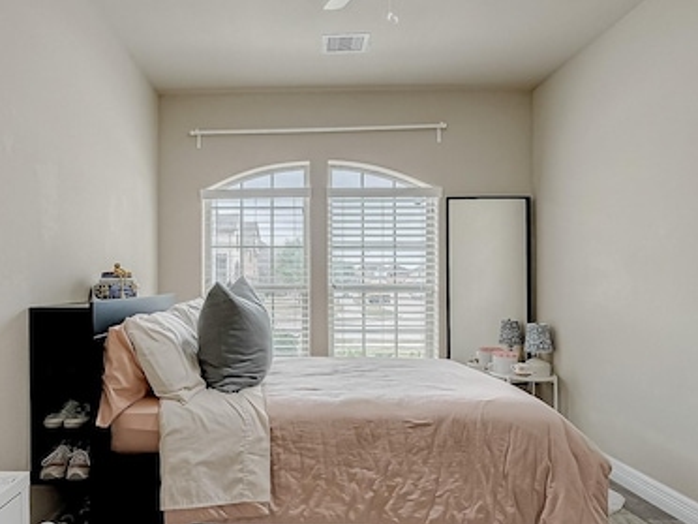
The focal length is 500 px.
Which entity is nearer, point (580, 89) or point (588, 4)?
point (588, 4)

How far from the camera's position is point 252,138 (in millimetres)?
4286

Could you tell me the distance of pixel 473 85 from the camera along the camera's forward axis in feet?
14.5

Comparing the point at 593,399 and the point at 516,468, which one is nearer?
the point at 516,468

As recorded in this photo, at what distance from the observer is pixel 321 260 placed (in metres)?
4.34

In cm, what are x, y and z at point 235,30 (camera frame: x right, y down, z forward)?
(-75, -146, 323)

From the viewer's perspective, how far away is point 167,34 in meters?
3.21

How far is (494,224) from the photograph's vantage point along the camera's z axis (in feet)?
14.5

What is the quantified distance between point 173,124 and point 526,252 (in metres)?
3.14

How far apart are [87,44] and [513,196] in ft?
11.1

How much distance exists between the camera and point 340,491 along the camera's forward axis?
6.34 ft

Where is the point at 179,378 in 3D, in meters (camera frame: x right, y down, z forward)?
(-0.71, 0.49, 1.97)

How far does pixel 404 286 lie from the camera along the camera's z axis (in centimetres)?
443

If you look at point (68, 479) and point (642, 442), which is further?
point (642, 442)

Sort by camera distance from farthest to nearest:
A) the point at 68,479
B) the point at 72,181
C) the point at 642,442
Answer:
1. the point at 642,442
2. the point at 72,181
3. the point at 68,479

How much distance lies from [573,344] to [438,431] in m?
2.27

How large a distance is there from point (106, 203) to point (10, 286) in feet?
3.90

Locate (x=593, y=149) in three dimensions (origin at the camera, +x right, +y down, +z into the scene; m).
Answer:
(1.59, -0.73, 3.73)

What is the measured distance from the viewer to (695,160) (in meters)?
2.85

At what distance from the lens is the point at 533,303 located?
4.44 meters

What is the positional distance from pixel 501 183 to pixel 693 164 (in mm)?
1717

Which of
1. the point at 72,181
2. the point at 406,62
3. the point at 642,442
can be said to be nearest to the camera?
the point at 72,181

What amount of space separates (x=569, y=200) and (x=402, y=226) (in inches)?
48.6
